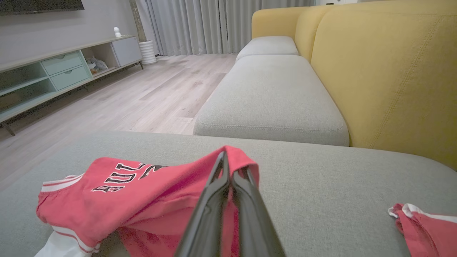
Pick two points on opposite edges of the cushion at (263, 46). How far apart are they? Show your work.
Physical span ~ 56.2 cm
Opposite edges: (241, 49), (294, 44)
Span in the image = sqrt((294 - 241)**2 + (49 - 44)**2) = 53 px
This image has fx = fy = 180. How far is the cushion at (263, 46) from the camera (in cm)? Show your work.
Depth = focal length * physical span / span in the image = 180 * 56.2 / 53 = 190.9 cm
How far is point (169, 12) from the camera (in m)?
3.270
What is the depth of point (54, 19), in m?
1.832
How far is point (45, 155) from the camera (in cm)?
114.3
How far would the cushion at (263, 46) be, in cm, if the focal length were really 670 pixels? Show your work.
Depth = focal length * physical span / span in the image = 670 * 56.2 / 53 = 710.5 cm
